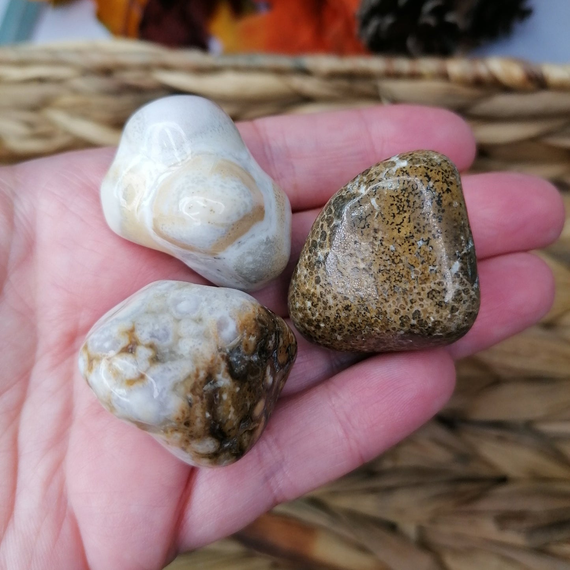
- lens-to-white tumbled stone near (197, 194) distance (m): 0.133
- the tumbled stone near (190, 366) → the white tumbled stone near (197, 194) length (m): 0.028
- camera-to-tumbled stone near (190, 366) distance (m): 0.124
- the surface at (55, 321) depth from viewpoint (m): 0.146
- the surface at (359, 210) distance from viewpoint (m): 0.134
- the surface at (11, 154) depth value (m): 0.191
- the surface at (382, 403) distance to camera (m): 0.139
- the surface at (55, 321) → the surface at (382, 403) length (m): 0.057
